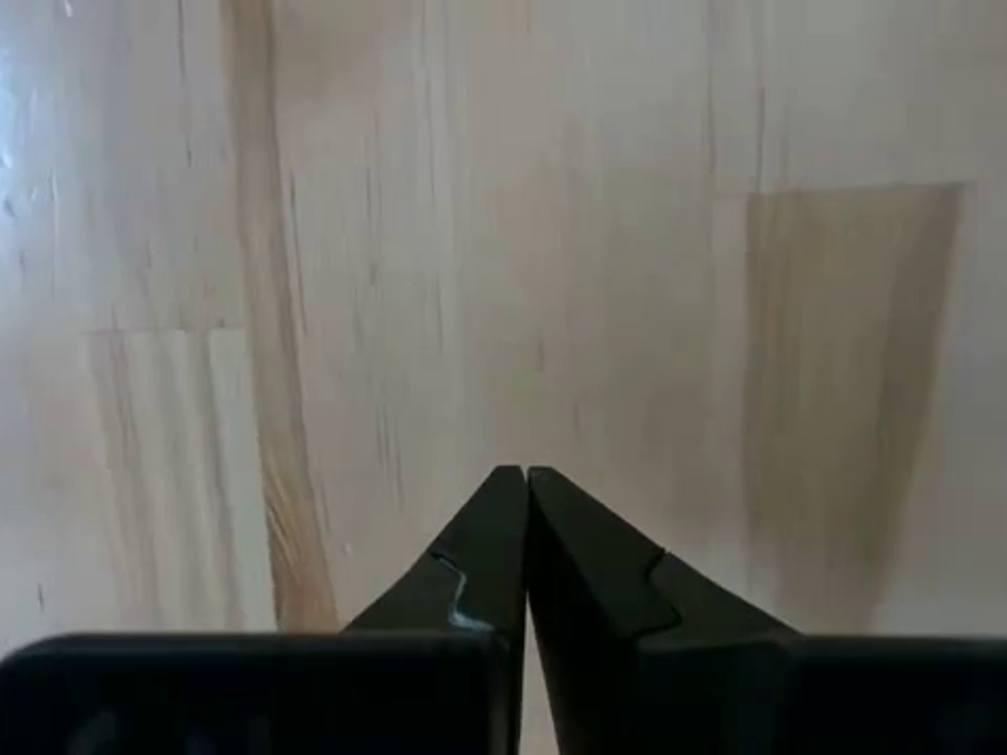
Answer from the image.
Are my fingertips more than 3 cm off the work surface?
No

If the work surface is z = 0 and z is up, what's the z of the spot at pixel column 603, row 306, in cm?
~0.0 cm

